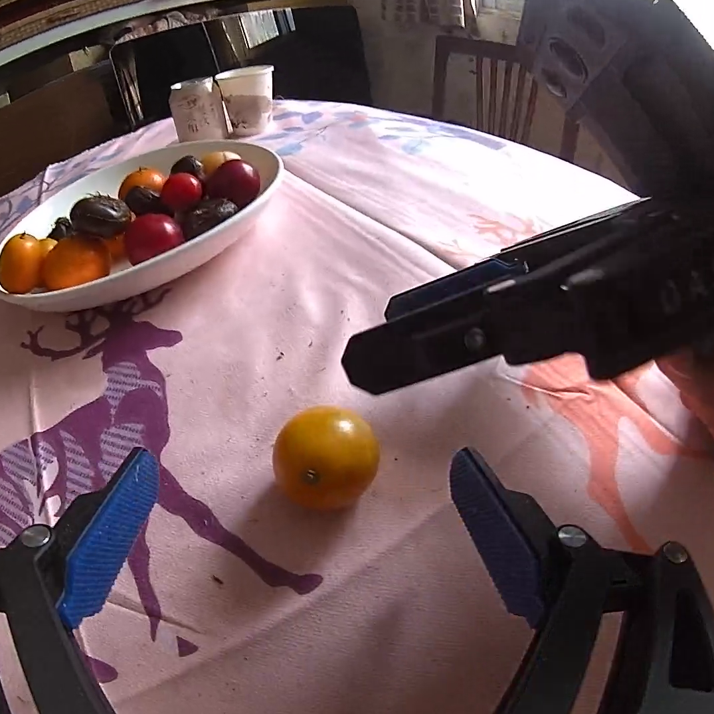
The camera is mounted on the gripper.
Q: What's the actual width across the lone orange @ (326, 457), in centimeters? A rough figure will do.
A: Looks like 4cm.
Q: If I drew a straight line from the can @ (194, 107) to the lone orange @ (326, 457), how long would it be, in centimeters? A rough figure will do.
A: Roughly 45cm in a straight line.
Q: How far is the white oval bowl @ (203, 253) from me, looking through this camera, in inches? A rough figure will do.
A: 9in.
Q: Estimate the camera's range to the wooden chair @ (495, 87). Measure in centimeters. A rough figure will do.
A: 71cm.
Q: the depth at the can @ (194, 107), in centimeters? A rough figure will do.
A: Approximately 42cm.
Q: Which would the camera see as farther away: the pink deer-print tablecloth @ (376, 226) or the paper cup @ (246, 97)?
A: The paper cup lies farther out.
